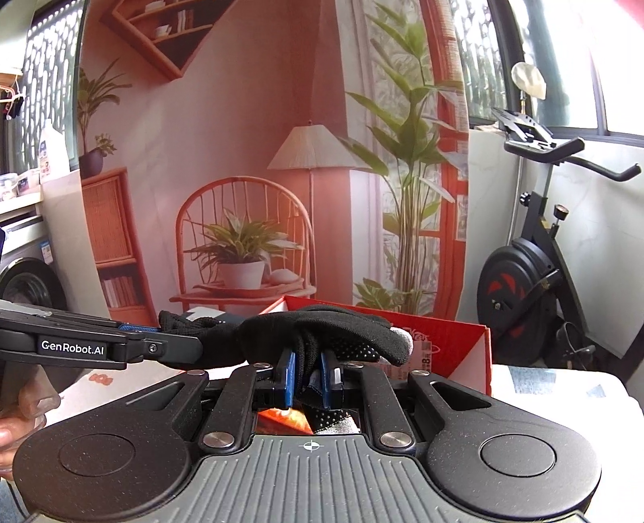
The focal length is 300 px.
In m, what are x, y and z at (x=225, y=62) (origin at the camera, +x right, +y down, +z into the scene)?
(-0.235, -0.626, 0.671)

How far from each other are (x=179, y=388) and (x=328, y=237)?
2.698 feet

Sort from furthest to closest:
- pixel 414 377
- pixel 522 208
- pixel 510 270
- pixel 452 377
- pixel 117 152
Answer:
pixel 522 208 → pixel 510 270 → pixel 117 152 → pixel 452 377 → pixel 414 377

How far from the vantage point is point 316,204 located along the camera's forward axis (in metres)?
0.843

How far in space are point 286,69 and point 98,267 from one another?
878mm

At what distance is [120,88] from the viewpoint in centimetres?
66.2

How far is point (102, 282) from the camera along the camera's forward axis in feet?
2.895

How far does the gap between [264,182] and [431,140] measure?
51.2 cm

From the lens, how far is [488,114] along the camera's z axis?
1198mm

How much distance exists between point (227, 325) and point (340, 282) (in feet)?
2.456

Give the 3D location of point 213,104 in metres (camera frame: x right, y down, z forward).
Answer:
(-0.265, -0.501, 0.719)

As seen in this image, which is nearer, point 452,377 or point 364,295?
point 452,377

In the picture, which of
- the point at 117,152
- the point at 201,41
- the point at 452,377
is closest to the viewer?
the point at 452,377

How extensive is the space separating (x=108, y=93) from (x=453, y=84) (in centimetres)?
108.9

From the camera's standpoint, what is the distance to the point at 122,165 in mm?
755

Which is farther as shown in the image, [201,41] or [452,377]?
[201,41]

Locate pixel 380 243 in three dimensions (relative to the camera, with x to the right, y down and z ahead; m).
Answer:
(0.222, -0.114, 0.890)

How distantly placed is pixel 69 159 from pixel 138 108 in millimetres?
790

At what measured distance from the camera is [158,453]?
4.9cm

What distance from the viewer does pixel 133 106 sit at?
691mm

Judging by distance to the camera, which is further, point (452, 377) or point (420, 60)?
point (420, 60)

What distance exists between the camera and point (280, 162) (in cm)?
79.4

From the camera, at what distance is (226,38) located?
64.0 centimetres
